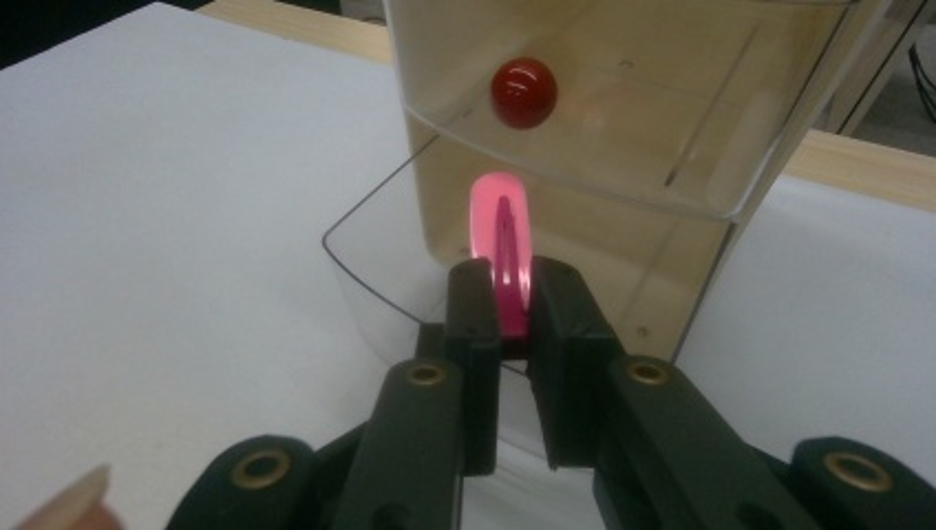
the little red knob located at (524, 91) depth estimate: 12 cm
